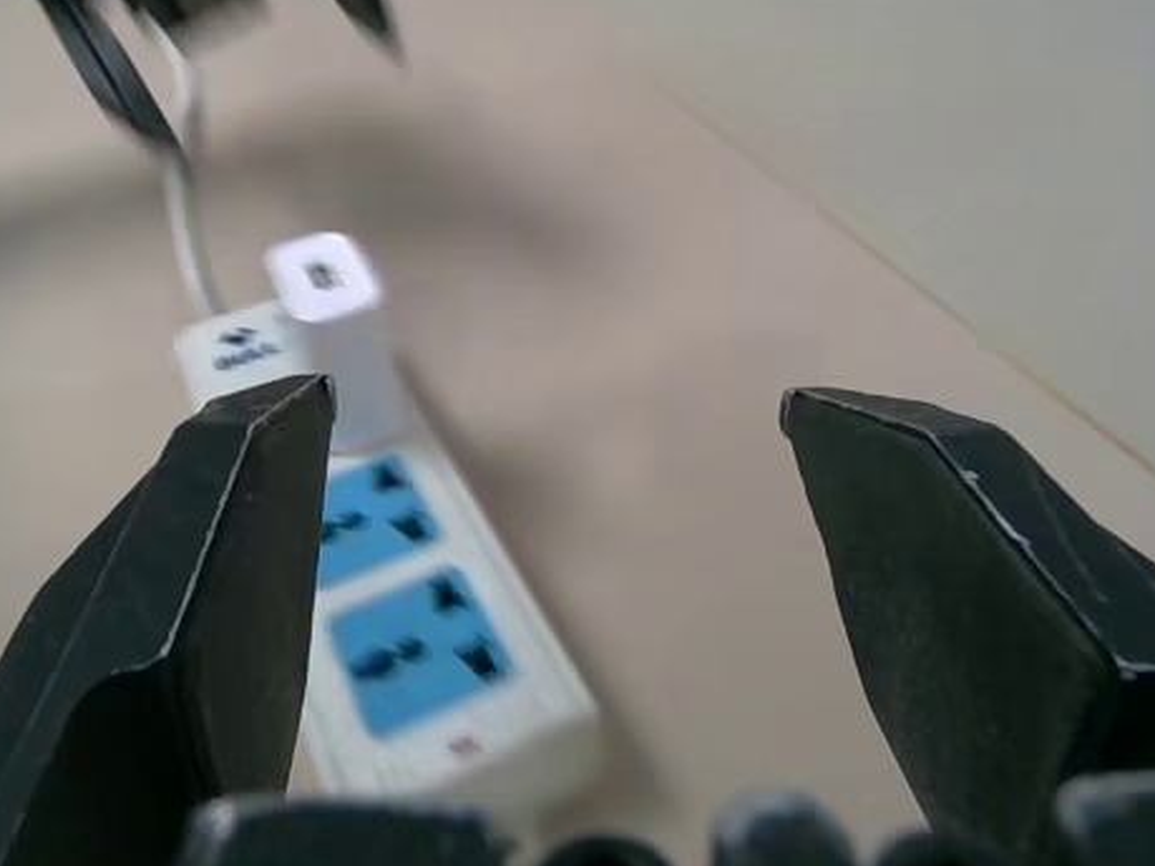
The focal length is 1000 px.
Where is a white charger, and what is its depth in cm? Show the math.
Position in the image: (328, 285)
Endpoints: (309, 238), (384, 441)
Apparent span = √((384 - 309)² + (441 - 238)²) = 216 px
Real span ≈ 5.6 cm
Distance = focal length · real span / apparent span = 1000 · 5.6 / 216 = 25.9 cm
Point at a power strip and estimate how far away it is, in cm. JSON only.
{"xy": [446, 693], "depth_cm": 20.2}
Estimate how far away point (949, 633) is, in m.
0.07
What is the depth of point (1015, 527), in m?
0.07
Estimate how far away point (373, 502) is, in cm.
24.1
